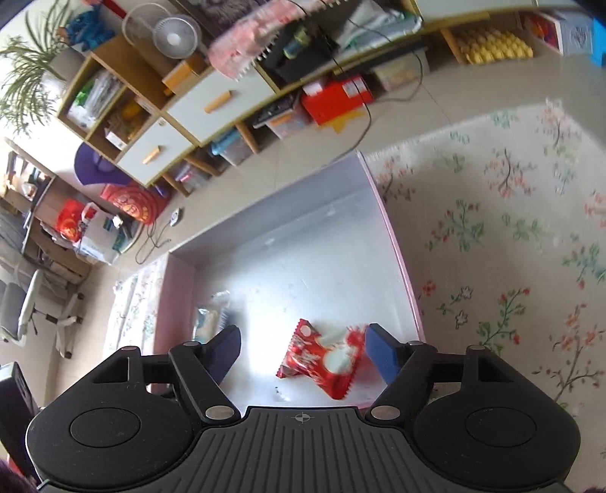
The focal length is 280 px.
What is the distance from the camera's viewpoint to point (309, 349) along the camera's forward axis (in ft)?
0.629

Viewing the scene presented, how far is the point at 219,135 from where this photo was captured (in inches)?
41.09

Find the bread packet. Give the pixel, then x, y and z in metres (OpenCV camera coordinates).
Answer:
[206,321], at (-0.098, 0.060, 0.270)

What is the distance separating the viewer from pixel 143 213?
4.437ft

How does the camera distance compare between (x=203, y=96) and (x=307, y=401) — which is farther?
(x=203, y=96)

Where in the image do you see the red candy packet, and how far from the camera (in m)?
(322, 357), 0.180 m

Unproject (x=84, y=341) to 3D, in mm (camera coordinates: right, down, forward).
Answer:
(-1509, 549, 1454)

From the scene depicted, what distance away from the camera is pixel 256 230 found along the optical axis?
30.5cm

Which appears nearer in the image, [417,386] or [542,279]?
[417,386]

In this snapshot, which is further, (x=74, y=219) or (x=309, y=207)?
(x=74, y=219)

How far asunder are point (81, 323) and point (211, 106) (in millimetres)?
1851

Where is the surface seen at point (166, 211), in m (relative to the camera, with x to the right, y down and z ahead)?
(-0.733, -0.270, 1.366)

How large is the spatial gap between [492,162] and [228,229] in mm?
276

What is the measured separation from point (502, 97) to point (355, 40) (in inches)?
18.80

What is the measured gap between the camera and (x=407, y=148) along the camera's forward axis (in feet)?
0.856

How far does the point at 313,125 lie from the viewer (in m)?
0.973

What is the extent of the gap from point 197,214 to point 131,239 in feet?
2.262

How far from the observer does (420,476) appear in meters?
0.037

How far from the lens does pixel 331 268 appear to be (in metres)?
0.247
